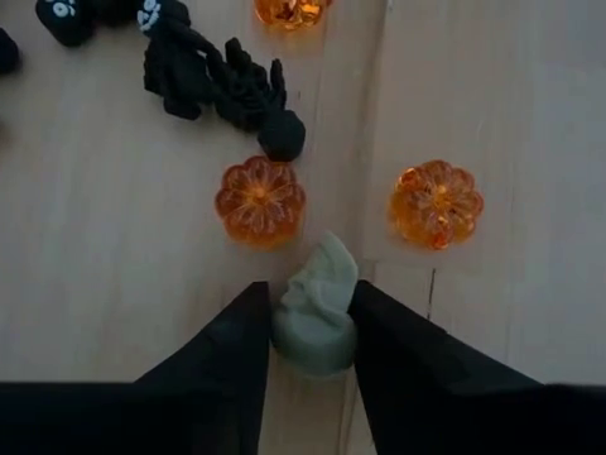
> What's nearer the camera in this picture, the cream skull at 316,310 or the point at 92,388?
[A] the point at 92,388
[B] the cream skull at 316,310
A
> What's the range from the camera to the orange pumpkin at 261,200?
[A] 20.3 centimeters
[B] 10.7 centimeters
[C] 73.0 centimeters
[D] 38.5 centimeters
B
> depth of the point at 477,23 relative to the point at 53,206, how much more
2.1 centimeters
> How far off is the point at 133,206 from whoever took this picture?
[A] 15.0 centimeters
[B] 10.7 centimeters
B
> Can you tell how far the point at 235,228 is from the camera?
[A] 10.6 centimeters
[B] 17.4 centimeters
A
> From the viewpoint of this shot, is the point at 533,327 under 22 centimeters away?
[A] Yes
[B] No
A
> Distance of the point at 410,36 from the lens?
[A] 3.3 centimeters
[B] 12.2 centimeters
[C] 6.4 centimeters
[D] 23.5 centimeters
B
